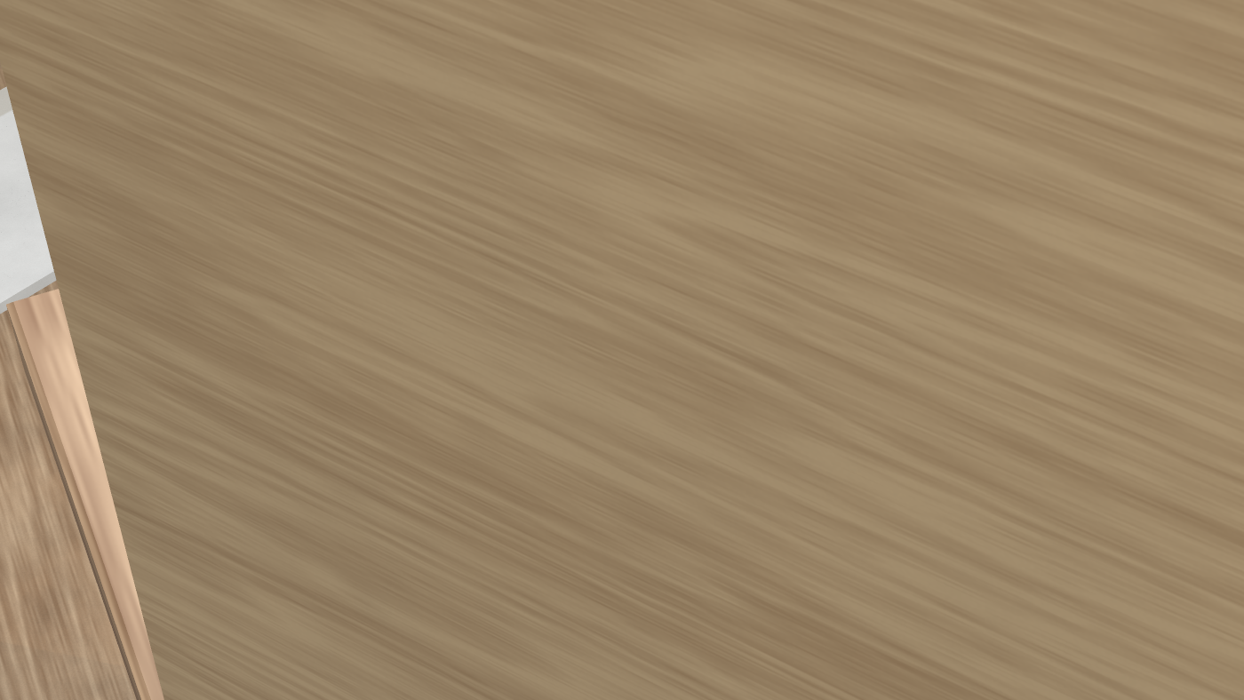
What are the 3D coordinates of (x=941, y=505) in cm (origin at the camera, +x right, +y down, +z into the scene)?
(4.6, 2.2, 36.6)

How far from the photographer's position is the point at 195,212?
16.94 inches

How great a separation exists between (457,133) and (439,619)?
123 millimetres

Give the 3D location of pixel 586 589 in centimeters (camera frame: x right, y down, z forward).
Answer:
(-0.6, 4.0, 43.4)

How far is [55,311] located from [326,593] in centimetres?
23.7

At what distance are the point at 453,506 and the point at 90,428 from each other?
0.809 ft

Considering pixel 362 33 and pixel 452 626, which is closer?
pixel 362 33

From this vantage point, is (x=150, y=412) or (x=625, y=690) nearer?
(x=625, y=690)

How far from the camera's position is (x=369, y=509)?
45.9 centimetres

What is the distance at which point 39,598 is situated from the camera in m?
1.462

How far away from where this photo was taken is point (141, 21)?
40.5 centimetres

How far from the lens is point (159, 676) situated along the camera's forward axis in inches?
21.78

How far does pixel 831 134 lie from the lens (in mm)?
332

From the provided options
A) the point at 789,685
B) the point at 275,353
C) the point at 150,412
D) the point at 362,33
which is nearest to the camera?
the point at 362,33

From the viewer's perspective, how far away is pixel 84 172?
44.3cm

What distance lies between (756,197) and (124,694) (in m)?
1.122

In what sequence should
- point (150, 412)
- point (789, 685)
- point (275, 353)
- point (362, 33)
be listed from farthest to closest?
point (150, 412) > point (275, 353) > point (789, 685) > point (362, 33)

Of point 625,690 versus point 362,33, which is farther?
point 625,690

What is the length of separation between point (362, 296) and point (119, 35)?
0.057 m

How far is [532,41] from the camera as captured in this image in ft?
1.162

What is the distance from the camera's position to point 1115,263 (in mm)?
318

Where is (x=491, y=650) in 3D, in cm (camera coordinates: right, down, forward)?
(-2.4, 5.4, 46.5)

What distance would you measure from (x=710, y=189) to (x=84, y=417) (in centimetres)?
35.0
